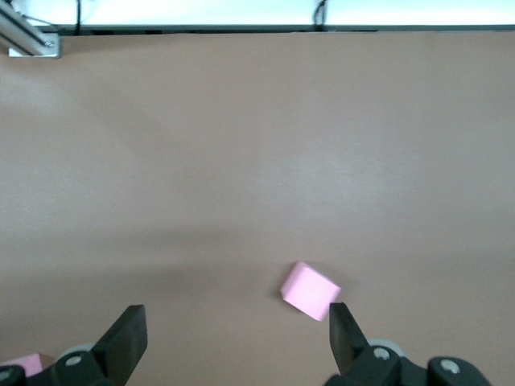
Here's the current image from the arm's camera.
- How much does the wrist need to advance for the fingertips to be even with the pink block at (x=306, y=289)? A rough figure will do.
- 30 cm.
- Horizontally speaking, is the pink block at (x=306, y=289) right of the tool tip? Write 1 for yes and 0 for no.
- 1
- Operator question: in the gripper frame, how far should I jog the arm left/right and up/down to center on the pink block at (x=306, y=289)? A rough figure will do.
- Right: 9 cm, then down: 12 cm.
